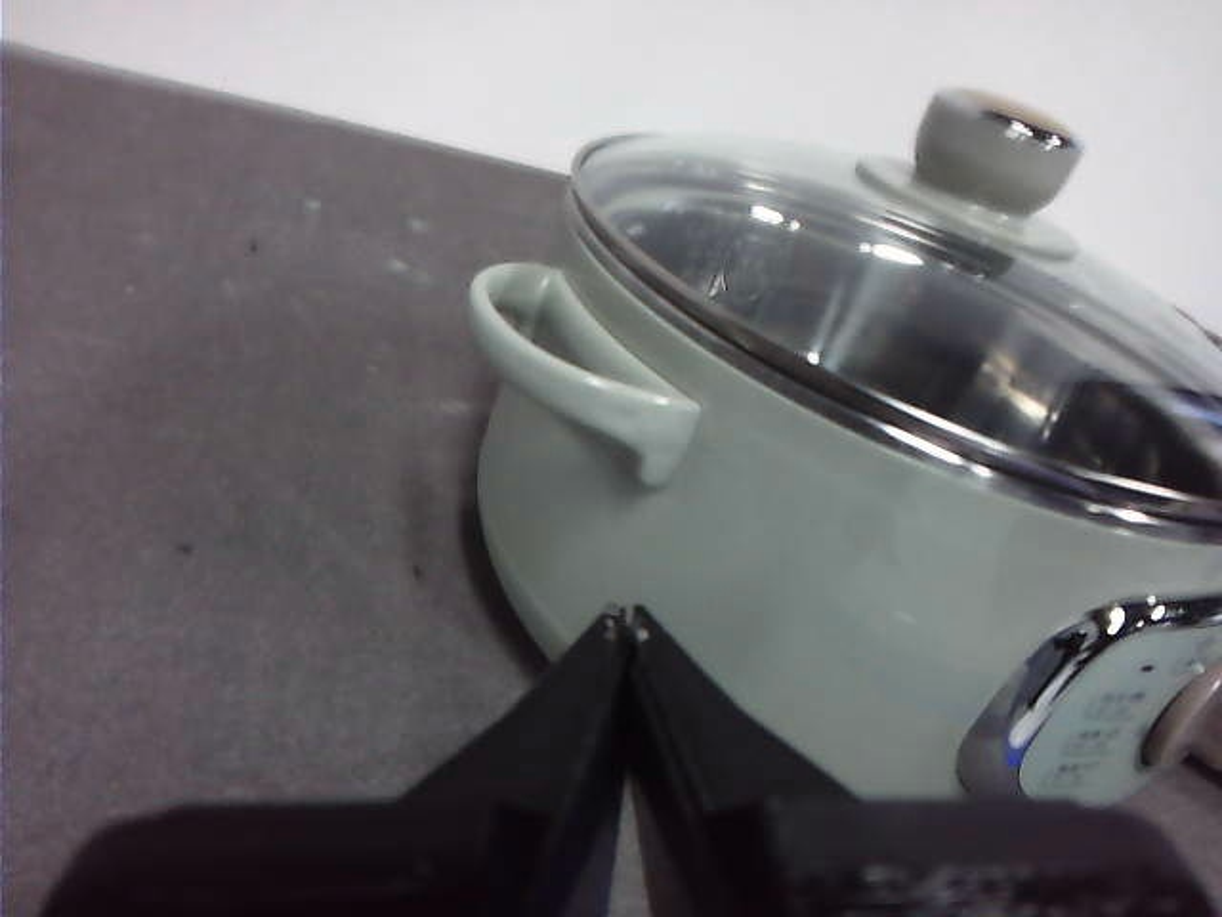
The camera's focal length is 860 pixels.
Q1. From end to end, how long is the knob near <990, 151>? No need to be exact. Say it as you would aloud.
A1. Four centimetres.

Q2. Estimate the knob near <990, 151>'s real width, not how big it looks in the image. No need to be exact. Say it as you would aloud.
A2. Three centimetres.

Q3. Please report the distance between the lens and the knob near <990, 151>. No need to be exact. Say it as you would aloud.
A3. Twenty-four centimetres.

